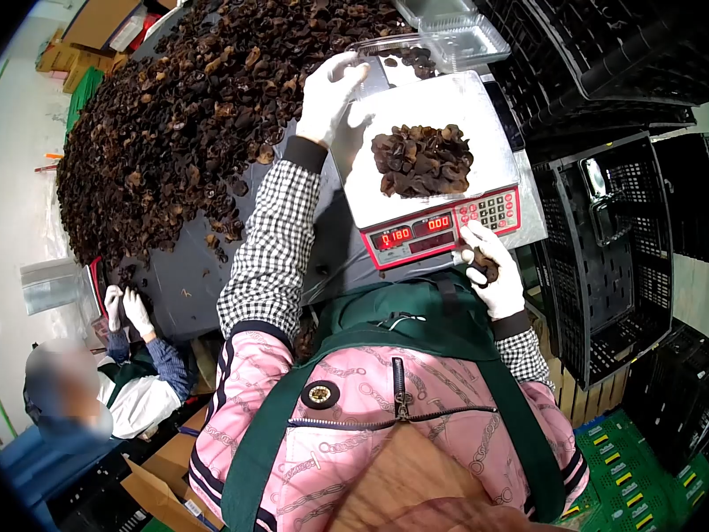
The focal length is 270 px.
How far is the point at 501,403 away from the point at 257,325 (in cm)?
26.1

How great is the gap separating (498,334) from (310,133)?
16.06 inches

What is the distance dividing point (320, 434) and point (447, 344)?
0.549 feet

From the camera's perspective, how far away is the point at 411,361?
24.7cm

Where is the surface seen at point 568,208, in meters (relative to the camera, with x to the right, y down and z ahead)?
(0.421, -0.112, 0.405)

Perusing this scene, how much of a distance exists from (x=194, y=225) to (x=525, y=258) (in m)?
1.310

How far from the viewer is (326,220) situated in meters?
0.559

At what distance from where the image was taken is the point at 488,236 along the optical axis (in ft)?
1.329

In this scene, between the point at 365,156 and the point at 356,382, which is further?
the point at 365,156

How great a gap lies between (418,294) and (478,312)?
0.367 ft

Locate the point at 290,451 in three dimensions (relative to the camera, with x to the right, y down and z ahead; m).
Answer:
(-0.046, 0.131, 0.156)

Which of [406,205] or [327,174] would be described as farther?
[327,174]

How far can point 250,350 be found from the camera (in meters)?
0.257

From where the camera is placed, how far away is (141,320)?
67.0 cm

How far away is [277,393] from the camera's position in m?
0.226

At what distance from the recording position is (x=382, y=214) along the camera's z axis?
434mm

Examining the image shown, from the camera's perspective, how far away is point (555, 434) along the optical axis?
15.5cm

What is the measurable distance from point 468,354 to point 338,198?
0.406 m

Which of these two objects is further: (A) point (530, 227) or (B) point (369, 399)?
(A) point (530, 227)

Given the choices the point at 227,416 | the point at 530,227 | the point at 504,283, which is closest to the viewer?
the point at 227,416

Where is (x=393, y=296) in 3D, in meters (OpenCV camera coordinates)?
(0.066, 0.052, 0.457)

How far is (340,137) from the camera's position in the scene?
0.474m

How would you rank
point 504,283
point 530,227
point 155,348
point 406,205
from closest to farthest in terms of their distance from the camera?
point 504,283 < point 406,205 < point 530,227 < point 155,348
